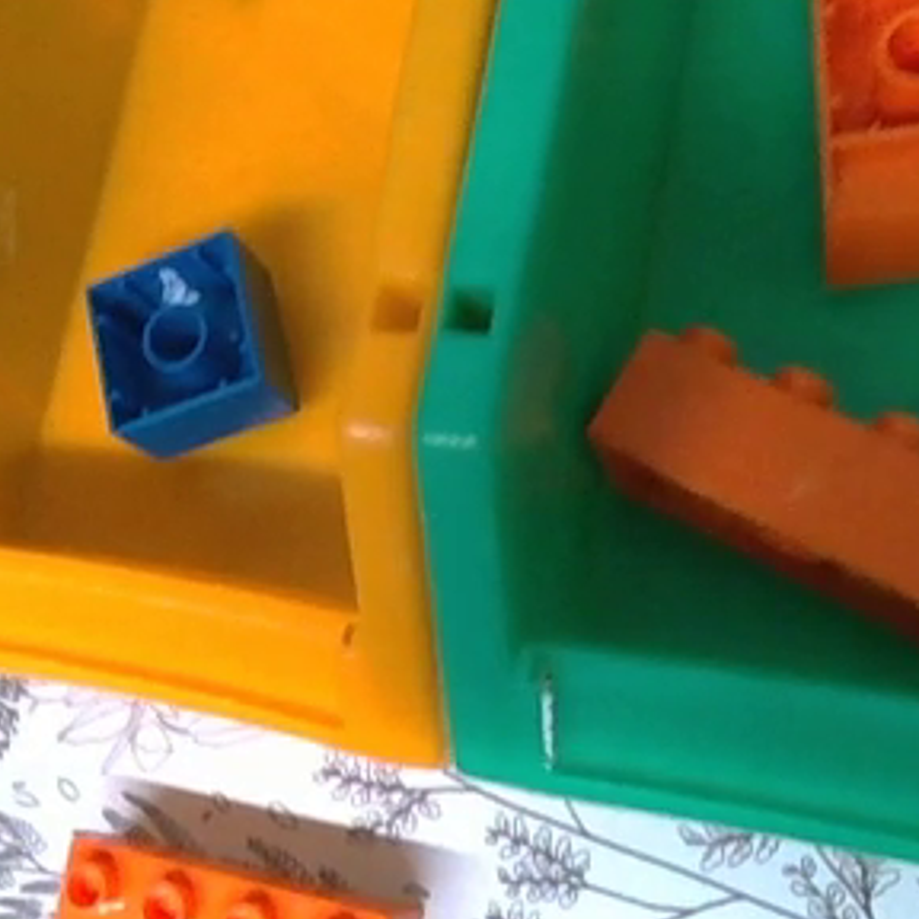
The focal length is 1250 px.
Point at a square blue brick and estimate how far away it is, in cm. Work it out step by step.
Position in the image: (193, 352)
Opposite edges: (155, 259), (221, 439)
Size in pixels = sqrt((221 - 155)^2 + (439 - 259)^2) = 192 px
True size ≈ 3.6 cm
Depth = focal length * true size / size in pixels = 1250 * 3.6 / 192 = 23.4 cm
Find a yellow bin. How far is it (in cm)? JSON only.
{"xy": [94, 46], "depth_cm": 26.0}
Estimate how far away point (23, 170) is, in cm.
24.8
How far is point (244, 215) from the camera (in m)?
0.257
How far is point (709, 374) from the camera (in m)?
0.184
